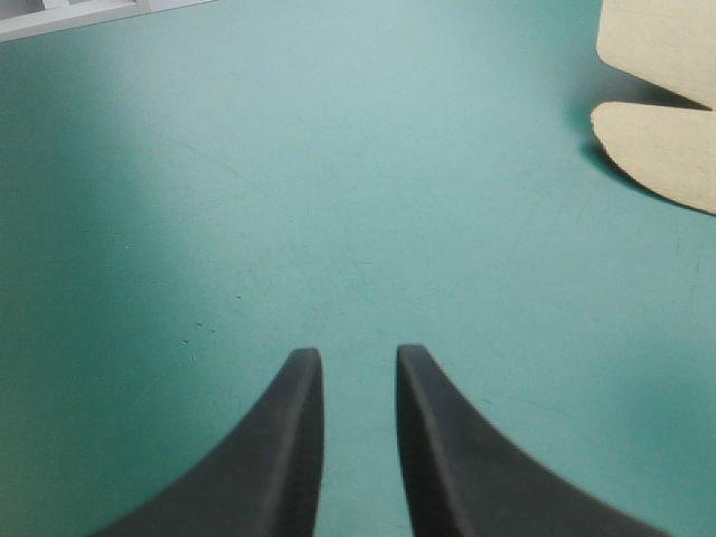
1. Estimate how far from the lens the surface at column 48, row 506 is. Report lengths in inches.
I'd say 11.1 in.
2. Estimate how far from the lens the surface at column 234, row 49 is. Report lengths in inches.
I'd say 22.6 in.
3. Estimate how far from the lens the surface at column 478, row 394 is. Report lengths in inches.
I'd say 12.5 in.
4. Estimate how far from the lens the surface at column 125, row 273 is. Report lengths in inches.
I'd say 15.0 in.
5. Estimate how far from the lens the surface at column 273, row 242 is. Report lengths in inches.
I'd say 15.8 in.
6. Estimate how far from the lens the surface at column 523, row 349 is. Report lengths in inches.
I'd say 13.3 in.
